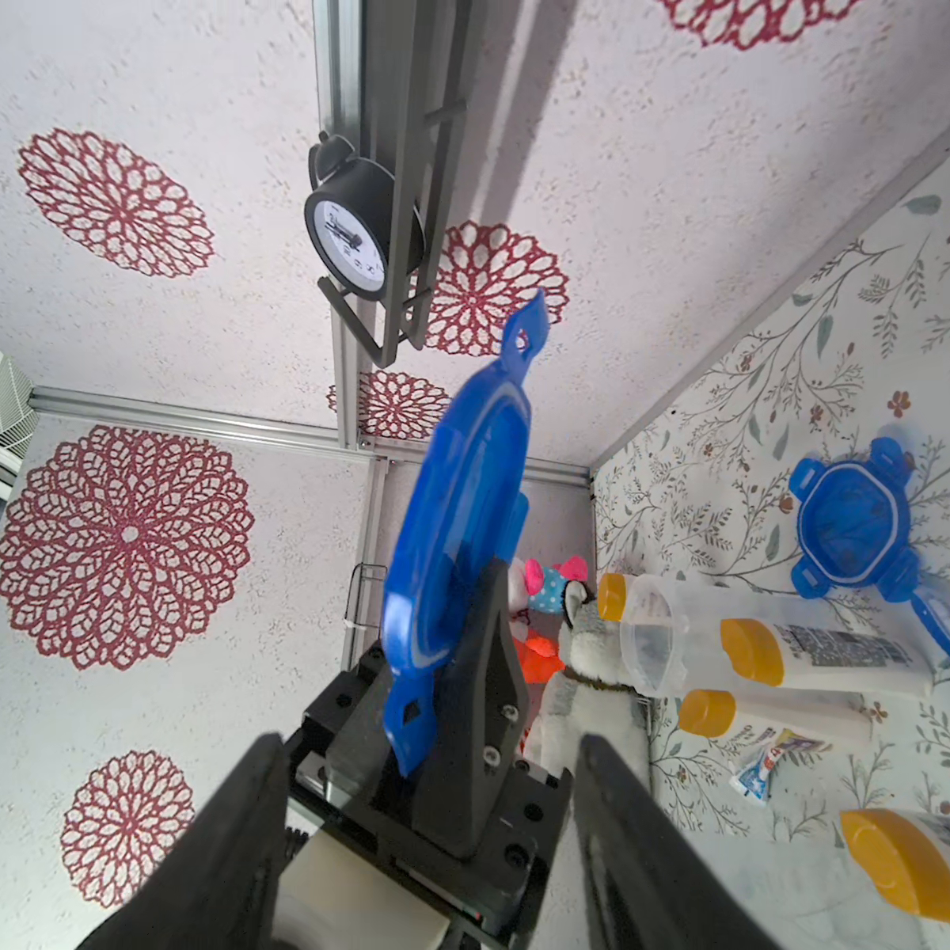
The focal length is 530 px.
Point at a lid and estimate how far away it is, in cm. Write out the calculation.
Position in the image: (898, 856)
Edge pixels: (875, 886), (933, 843)
Span in pixels = √((933 - 875)² + (886 - 843)²) = 72 px
True span ≈ 2.9 cm
Distance from the camera = focal length × true span / span in pixels = 530 × 2.9 / 72 = 21.3 cm
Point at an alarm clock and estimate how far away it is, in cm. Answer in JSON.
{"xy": [349, 206], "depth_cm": 36.3}
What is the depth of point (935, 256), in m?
0.354
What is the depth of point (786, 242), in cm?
48.8
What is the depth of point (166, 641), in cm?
80.3
